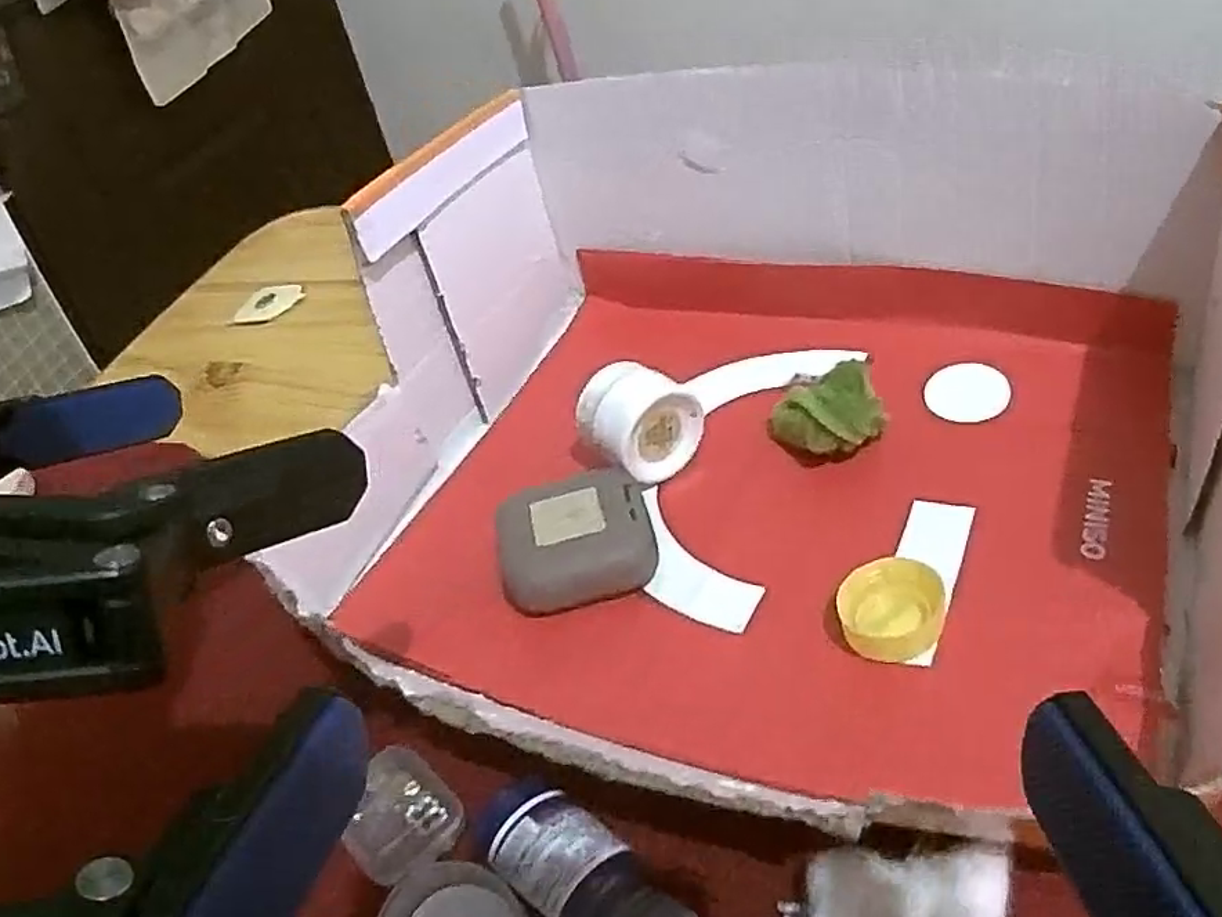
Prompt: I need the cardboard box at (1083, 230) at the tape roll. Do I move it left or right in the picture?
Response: left

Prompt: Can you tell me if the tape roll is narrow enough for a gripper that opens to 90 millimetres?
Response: yep

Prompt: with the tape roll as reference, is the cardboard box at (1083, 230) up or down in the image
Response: up

